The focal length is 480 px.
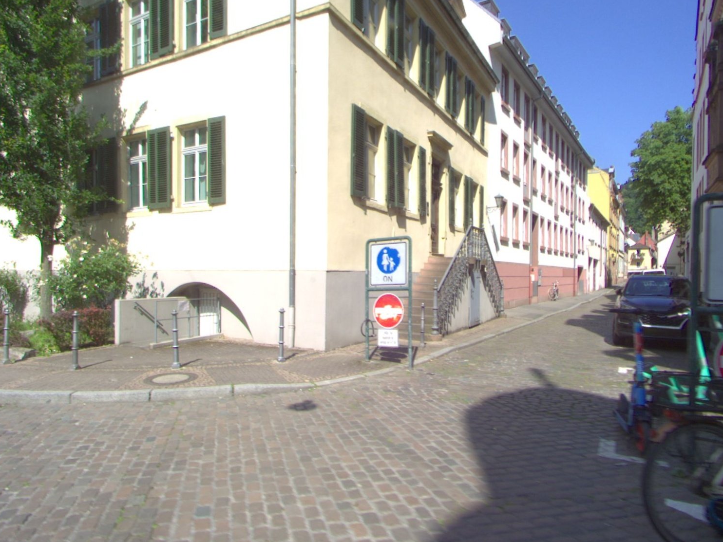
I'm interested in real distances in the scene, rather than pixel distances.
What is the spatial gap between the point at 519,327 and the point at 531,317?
3.66 metres

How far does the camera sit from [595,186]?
208ft

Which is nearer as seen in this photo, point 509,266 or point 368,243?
point 368,243

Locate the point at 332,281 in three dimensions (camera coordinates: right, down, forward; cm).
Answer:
(-58, 19, 941)

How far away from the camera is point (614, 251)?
227ft

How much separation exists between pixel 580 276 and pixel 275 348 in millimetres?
38673

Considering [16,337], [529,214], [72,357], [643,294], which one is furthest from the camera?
[529,214]

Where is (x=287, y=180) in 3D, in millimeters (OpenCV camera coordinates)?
(-1493, -1758, 9734)

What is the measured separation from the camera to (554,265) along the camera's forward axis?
3130cm

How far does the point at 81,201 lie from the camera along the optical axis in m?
11.2

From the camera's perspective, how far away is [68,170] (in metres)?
10.7

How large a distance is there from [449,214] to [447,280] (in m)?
3.67

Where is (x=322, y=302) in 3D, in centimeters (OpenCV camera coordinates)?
(-75, 59, 928)

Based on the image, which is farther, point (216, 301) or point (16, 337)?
point (216, 301)

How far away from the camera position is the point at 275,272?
32.4ft

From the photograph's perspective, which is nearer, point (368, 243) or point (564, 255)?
point (368, 243)

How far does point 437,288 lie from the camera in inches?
434

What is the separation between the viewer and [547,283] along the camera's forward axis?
29.5 meters

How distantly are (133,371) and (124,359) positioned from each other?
1.15 metres

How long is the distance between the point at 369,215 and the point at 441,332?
3259mm

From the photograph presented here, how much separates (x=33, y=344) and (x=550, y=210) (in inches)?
1110

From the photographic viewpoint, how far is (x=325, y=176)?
30.5 ft

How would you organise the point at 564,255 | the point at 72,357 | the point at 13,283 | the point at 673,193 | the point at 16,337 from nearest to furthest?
the point at 72,357 → the point at 16,337 → the point at 13,283 → the point at 564,255 → the point at 673,193
